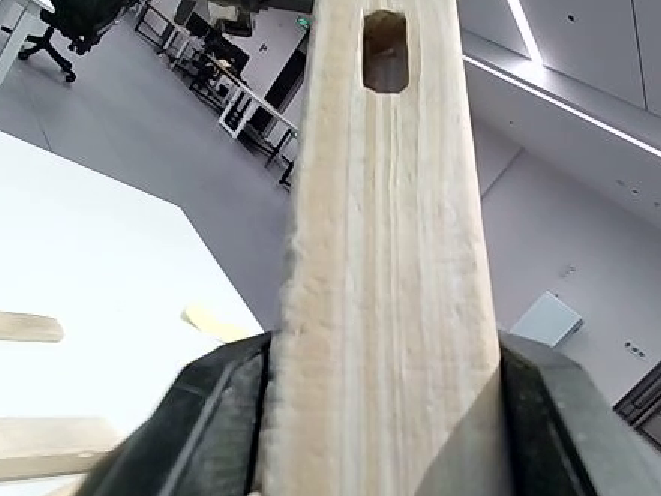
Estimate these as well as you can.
3D dist the surface at (354, 268) to the surface at (278, 445) (inches): 1.4
3D dist the surface at (323, 318) to the surface at (414, 319) (inches): 0.6
3D dist the surface at (346, 489) to the surface at (429, 192) (inches): 2.4
measured depth of the surface at (346, 489) (inches): 2.5
far object the surface at (354, 268) vs the surface at (186, 448): surface at (354, 268)
the surface at (429, 192) vs the surface at (278, 445) nearer: surface at (278, 445)
